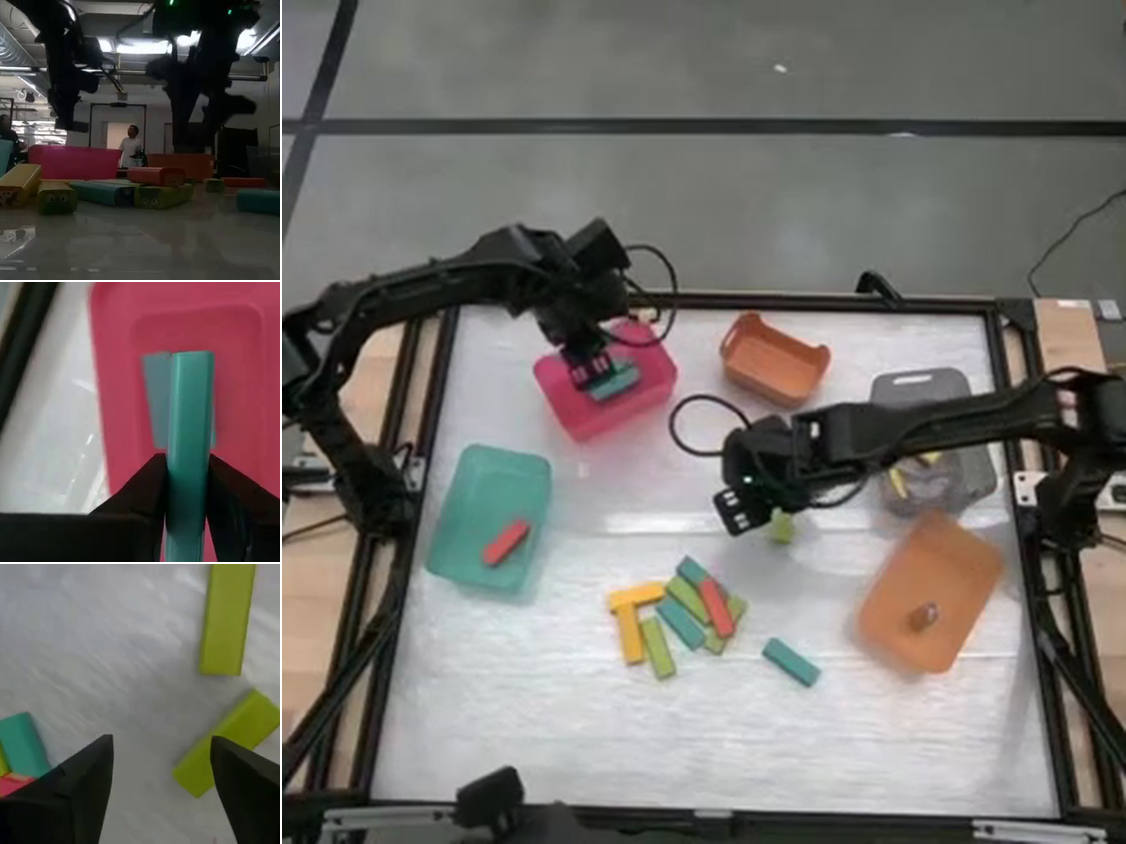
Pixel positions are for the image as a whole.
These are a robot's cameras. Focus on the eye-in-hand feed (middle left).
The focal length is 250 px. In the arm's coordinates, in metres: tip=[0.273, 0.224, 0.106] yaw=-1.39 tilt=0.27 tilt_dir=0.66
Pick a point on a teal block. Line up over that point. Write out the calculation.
Teal block: pixel (190, 406)
Spot straight below the gripper: (178, 468)
Gap right in the image ≈ 0.004 m
Gap up in the image ≈ 0.028 m
Image right, in the arm's axes = (cos(yaw), sin(yaw)) = (cos(-1.39), sin(-1.39)) = (0.180, -0.984)
Image up, in the arm's axes = (-sin(yaw), cos(yaw)) = (0.984, 0.180)
Move = gap right × image right + gap up × image up = 0.004 × (0.180, -0.984) + 0.028 × (0.984, 0.180) = (0.028, 0.001) m
Target = tip + move = (0.273, 0.224) + (0.028, 0.001) = (0.301, 0.225) m
Length of the move = √(0.028² + 0.001²) = 0.028 m
Lined up already (within 0.02 m)? 0.028 ≥ 0.02, so no
